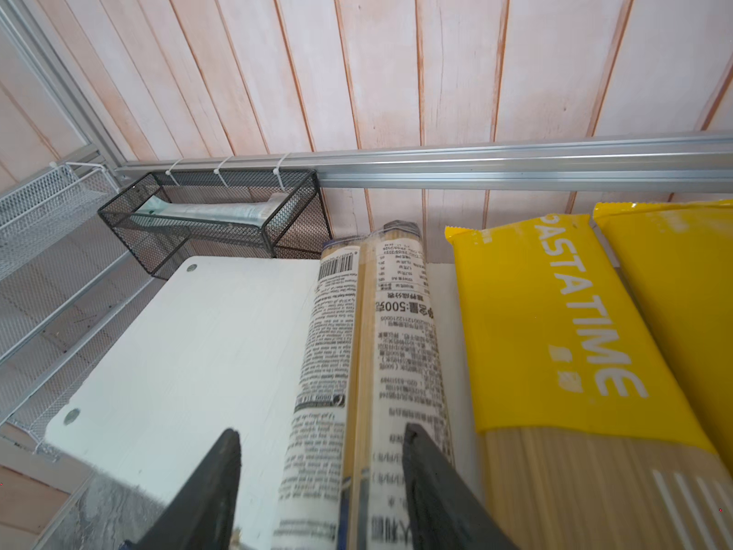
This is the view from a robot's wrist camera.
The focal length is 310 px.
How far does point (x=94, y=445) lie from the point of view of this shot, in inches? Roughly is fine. 7 inches, roughly.
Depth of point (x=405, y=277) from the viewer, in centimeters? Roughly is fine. The depth is 22 centimeters.
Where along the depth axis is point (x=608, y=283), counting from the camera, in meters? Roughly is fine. Point (x=608, y=283) sits about 0.19 meters away.
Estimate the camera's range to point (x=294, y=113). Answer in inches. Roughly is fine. That's 15 inches.
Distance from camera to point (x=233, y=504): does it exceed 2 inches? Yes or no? Yes.
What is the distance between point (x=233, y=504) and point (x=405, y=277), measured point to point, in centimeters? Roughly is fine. The distance is about 16 centimeters.
